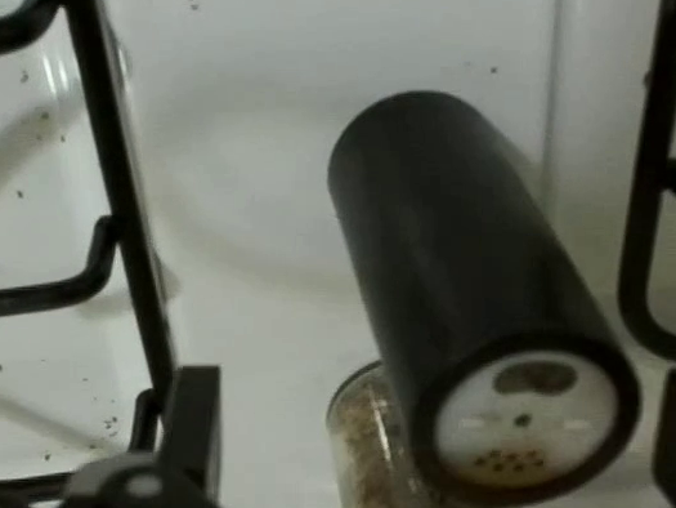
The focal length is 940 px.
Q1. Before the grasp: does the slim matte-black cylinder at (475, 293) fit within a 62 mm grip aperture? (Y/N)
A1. Y.

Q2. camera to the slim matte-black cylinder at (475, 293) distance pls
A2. 0.163 m.

